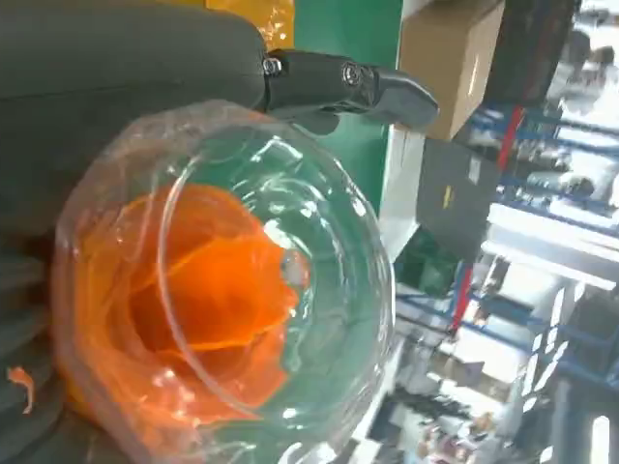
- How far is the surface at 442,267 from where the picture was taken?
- 2404 millimetres
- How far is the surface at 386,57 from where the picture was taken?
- 689 millimetres
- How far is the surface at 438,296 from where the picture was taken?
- 2415 millimetres
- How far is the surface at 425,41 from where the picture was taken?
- 691 millimetres
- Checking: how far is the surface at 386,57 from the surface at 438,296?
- 1961 millimetres
